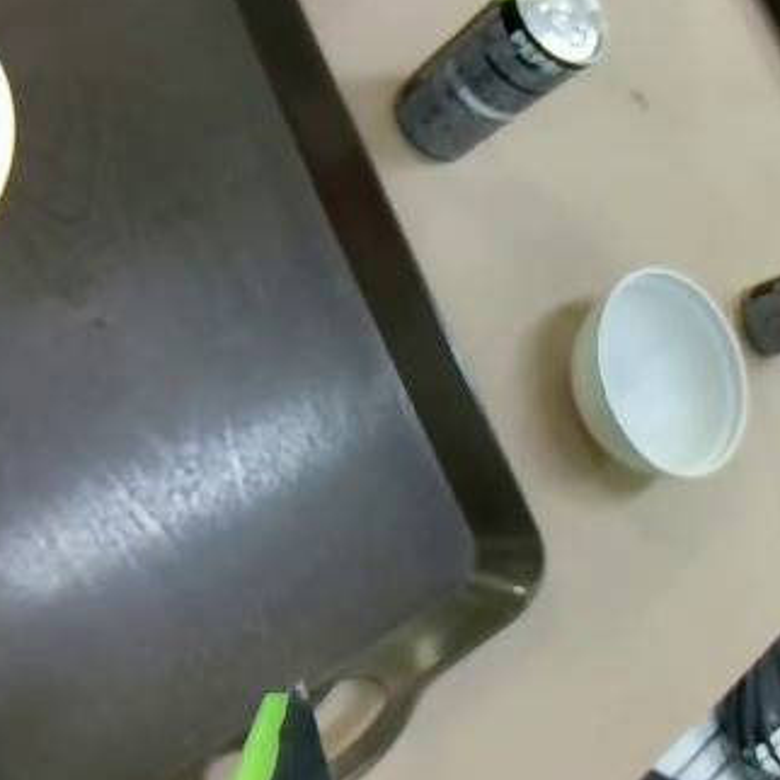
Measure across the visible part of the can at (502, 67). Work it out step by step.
Physical span ≈ 4.7 cm
Edge pixels: (465, 27), (534, 102)
Span in pixels = √((534 - 465)² + (102 - 27)²) = 102 px
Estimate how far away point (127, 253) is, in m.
0.335
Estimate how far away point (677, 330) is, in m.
0.498
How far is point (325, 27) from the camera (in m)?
0.429
